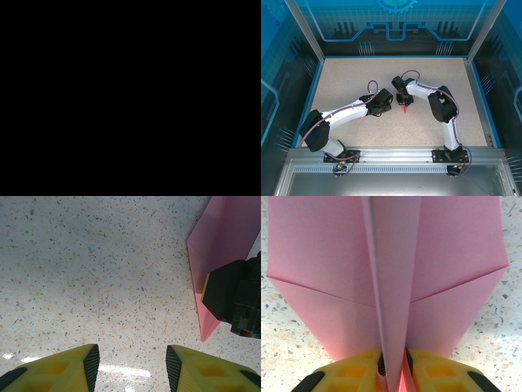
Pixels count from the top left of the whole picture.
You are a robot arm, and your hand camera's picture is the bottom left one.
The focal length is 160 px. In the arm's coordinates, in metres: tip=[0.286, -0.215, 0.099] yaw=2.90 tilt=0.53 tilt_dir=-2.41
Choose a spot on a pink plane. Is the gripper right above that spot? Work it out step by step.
Pink plane: at (216, 241)
Spot straight below the gripper: (107, 321)
Gap right in the picture ≈ 0.146 m
Gap up in the picture ≈ 0.101 m
Picture right, in the arm's axes = (cos(yaw), sin(yaw)) = (cos(2.90), sin(2.90)) = (-0.971, 0.239)
Picture up, in the arm's axes = (-sin(yaw), cos(yaw)) = (-0.239, -0.971)
Move = gap right × picture right + gap up × picture up = 0.146 × (-0.971, 0.239) + 0.101 × (-0.239, -0.971) = (-0.166, -0.063) m
Goal = tip + move = (0.286, -0.215) + (-0.166, -0.063) = (0.120, -0.278) m
Length of the move = √((-0.166)² + (-0.063)²) = 0.178 m
Lined up (within 0.02 m)? 0.178 ≥ 0.02, so no
